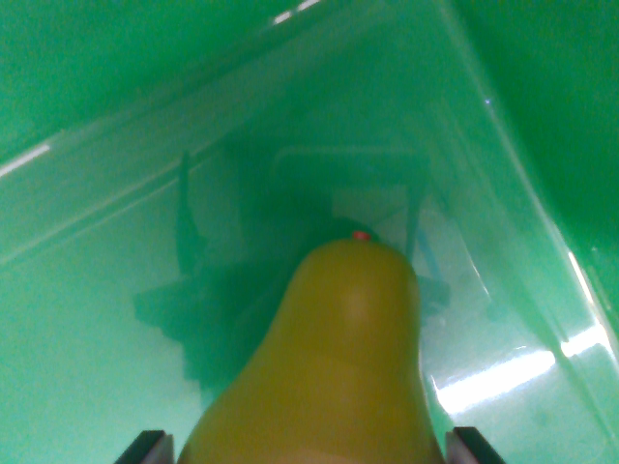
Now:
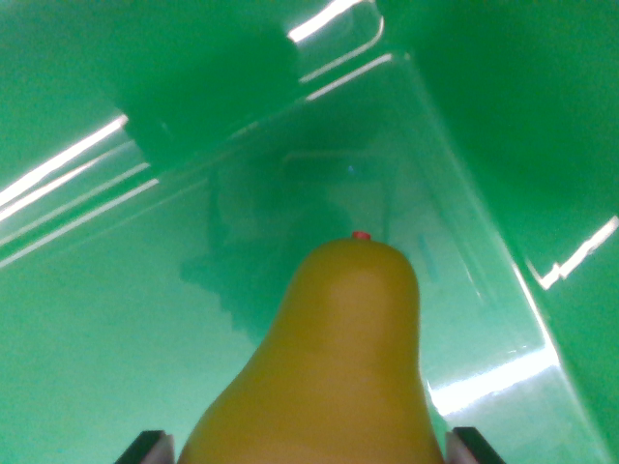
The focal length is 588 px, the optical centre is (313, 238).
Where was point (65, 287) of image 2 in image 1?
out of view
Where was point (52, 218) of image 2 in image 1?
out of view
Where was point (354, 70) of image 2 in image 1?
out of view
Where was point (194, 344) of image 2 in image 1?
[141, 349]
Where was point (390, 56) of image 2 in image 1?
out of view
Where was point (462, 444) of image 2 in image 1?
on the gripper
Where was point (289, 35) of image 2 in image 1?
out of view
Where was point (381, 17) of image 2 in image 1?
out of view
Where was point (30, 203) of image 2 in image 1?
out of view
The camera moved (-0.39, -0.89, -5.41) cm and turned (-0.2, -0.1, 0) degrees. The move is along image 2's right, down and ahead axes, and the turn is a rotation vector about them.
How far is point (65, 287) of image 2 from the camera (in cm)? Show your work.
Same point in image 1: out of view, so can't triangulate
Depth by eye: about 22.0 cm
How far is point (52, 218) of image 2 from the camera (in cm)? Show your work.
Same point in image 1: out of view, so can't triangulate
Depth by eye: about 21.5 cm
